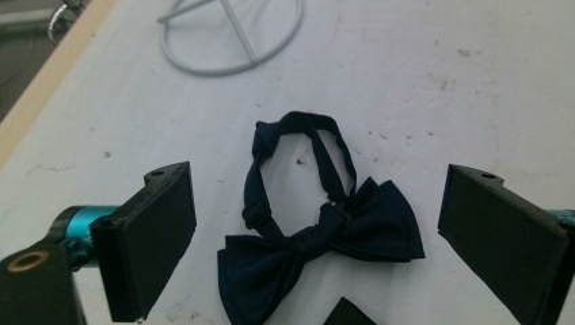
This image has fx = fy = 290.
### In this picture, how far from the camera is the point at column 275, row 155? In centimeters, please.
It's roughly 20.5 cm from the lens.

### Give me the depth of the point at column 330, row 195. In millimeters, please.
180 mm, roughly.

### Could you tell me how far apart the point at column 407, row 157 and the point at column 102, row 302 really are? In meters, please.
Approximately 0.212 m.

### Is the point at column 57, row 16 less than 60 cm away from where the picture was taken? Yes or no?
No.

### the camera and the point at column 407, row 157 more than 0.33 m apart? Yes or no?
No.

